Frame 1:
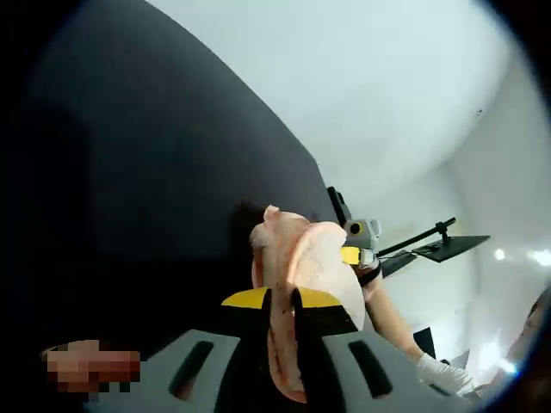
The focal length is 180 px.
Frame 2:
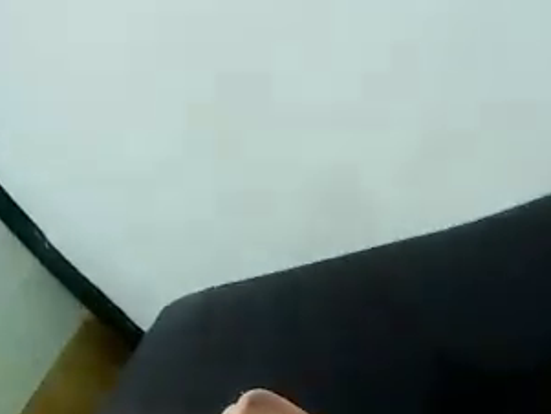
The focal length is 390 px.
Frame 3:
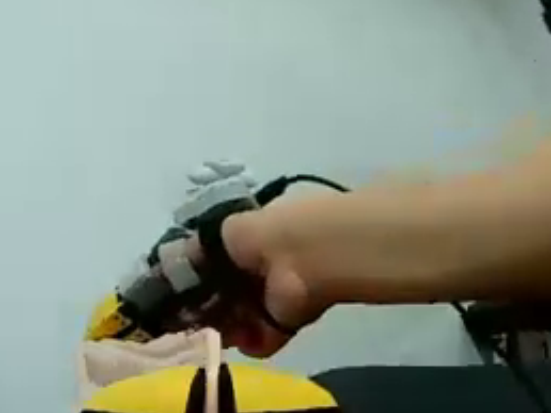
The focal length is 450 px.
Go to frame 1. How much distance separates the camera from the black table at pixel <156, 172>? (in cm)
The camera is 10 centimeters from the black table at pixel <156, 172>.
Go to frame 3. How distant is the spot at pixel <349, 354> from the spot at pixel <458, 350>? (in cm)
My estimate is 47 centimeters.
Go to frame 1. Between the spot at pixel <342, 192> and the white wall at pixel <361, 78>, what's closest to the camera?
The white wall at pixel <361, 78> is nearer the lens.
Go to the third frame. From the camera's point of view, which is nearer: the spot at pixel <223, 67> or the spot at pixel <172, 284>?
Pretty sure it's the spot at pixel <172, 284>.
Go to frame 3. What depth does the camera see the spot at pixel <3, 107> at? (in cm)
Approximately 67 centimeters.
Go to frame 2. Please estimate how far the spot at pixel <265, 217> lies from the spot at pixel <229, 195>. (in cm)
They're about 6 centimeters apart.
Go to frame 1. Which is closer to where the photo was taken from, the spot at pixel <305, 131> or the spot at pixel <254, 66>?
Pretty sure it's the spot at pixel <254, 66>.
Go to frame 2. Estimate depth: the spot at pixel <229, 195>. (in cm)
Close to 54 centimeters.
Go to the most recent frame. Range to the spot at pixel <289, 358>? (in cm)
Looks like 90 centimeters.
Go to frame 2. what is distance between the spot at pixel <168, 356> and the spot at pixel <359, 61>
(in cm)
It's about 52 centimeters.
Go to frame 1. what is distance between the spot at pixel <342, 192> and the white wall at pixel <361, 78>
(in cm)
Around 115 centimeters, point to point.
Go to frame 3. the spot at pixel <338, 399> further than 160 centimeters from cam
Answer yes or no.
No
